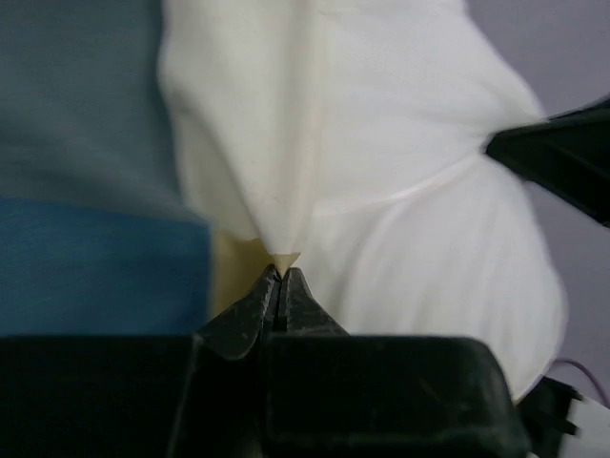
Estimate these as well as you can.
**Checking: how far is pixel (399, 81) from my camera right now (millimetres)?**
219 mm.

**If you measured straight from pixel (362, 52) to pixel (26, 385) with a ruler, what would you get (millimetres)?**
218 mm.

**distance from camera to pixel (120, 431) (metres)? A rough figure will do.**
0.03 m.

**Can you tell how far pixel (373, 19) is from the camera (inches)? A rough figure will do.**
8 in.

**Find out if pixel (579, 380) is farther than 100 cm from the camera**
Nope.

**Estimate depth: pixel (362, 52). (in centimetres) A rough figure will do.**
21 cm.

